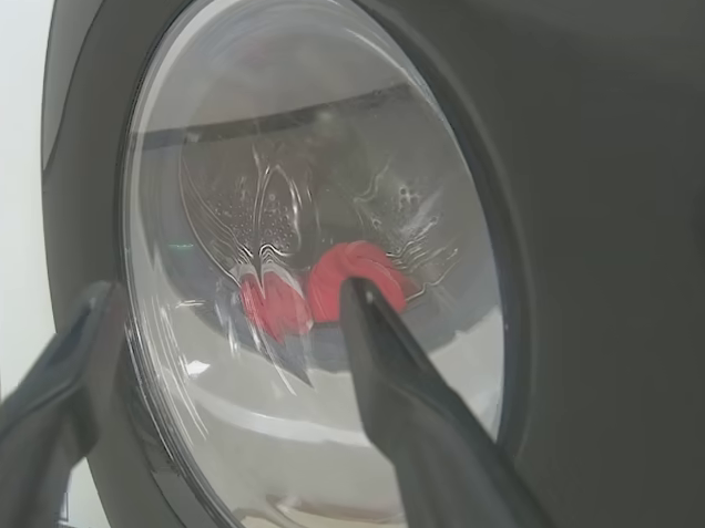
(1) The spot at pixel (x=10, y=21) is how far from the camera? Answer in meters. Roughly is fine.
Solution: Looks like 0.36 meters.
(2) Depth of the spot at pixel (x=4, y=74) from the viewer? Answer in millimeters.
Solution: It's about 372 millimeters away.
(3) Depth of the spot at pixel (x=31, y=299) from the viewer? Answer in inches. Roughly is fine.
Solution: Approximately 18 inches.
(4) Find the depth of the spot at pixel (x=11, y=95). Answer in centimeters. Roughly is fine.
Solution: Looks like 38 centimeters.
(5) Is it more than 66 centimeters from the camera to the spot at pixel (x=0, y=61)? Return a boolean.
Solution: false
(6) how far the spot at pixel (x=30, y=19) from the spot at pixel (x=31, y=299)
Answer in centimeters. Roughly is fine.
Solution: The distance is about 25 centimeters.
